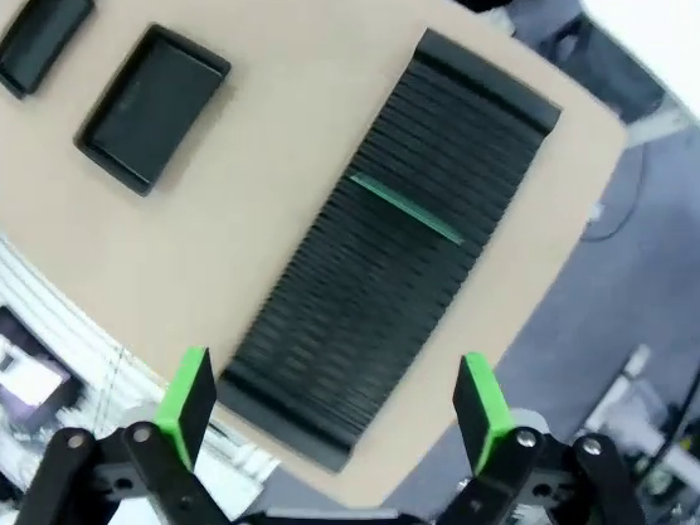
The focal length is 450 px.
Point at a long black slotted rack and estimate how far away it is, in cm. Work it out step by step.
Location: (397, 248)
Edges: (320, 213), (455, 293)
Span in the image = sqrt((455 - 320)^2 + (293 - 213)^2) = 157 px
Physical span: about 17.4 cm
Depth = focal length * physical span / span in the image = 450 * 17.4 / 157 = 49.9 cm
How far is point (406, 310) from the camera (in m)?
0.484
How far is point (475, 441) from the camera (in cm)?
10.7
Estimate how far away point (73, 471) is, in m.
0.075
